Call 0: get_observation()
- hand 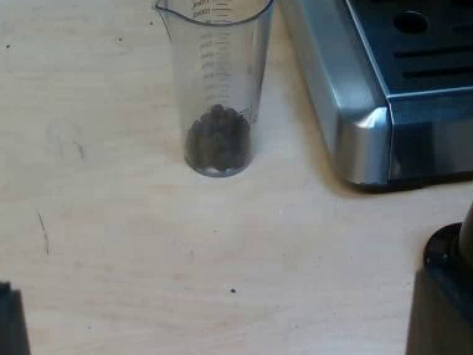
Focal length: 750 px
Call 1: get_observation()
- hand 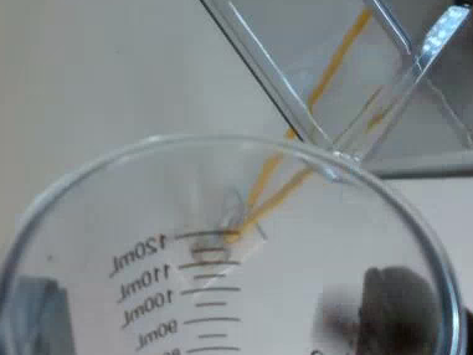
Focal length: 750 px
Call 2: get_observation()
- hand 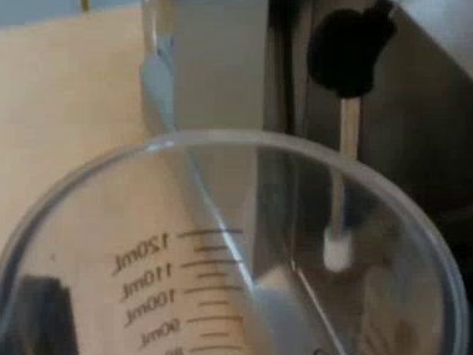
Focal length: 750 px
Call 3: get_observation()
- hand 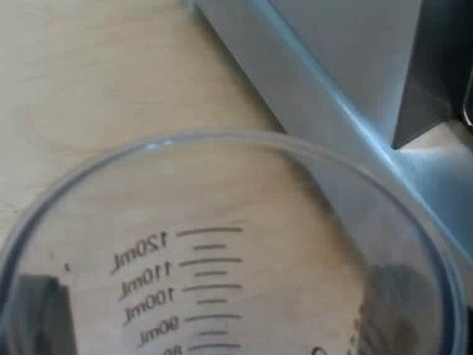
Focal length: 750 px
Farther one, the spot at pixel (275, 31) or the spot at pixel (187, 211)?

the spot at pixel (275, 31)

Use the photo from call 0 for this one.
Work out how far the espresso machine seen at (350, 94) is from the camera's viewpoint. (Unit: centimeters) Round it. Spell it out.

thirty-nine centimetres

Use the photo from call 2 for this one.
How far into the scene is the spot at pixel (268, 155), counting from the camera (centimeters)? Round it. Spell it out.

eleven centimetres

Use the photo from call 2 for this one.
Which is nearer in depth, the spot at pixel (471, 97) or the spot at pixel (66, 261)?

the spot at pixel (66, 261)

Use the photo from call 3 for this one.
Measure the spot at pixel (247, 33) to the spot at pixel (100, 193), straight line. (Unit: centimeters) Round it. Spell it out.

seventeen centimetres

